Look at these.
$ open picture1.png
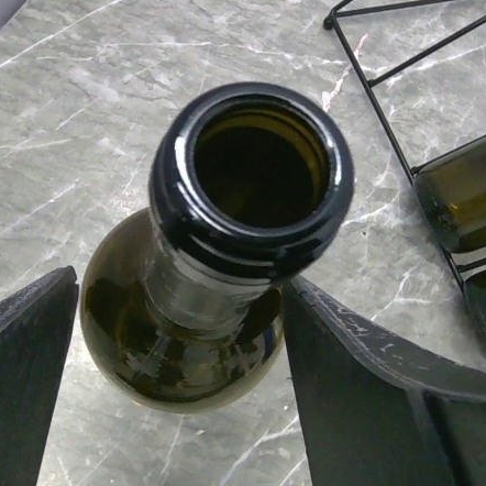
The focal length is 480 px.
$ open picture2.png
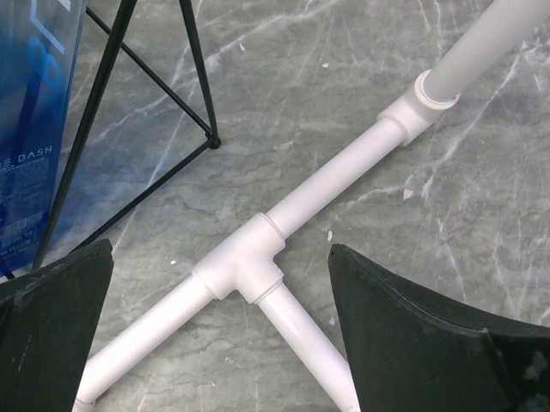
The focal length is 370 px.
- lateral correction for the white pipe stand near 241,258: right
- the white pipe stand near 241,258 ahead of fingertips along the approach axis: 6.2 centimetres
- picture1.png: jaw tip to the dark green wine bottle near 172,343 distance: 1.9 centimetres
